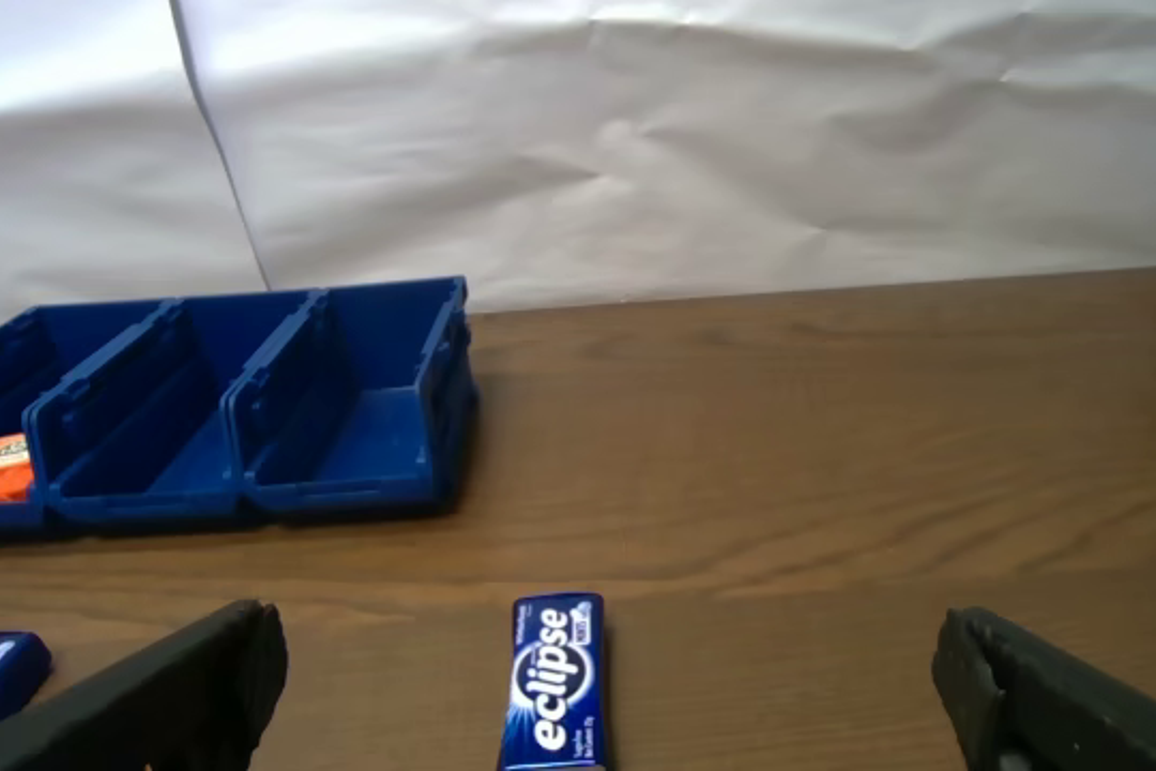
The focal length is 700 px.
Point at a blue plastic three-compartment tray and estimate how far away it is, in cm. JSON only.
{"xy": [142, 371], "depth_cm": 42.1}
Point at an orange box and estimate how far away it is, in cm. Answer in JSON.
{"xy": [1, 480], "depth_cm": 38.8}
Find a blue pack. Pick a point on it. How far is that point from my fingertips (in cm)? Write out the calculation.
Where the fingertips would meet: at (619, 607), depth: about 9.9 cm
Blue pack: at (557, 727), depth: about 24.6 cm
Forward = object depth - fingertip depth = 24.6 - 9.9 = 14.7 cm
Right of the fingertips: about -2.1 cm
Down from the fingertips: about 8.8 cm
Total distance = sqrt(forward^2 + right^2 + down^2) = sqrt(14.7^2 + (-2.1)^2 + 8.8^2) = 17.3 cm
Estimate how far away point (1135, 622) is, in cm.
29.8
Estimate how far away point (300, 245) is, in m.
0.580
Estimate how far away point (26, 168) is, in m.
0.545
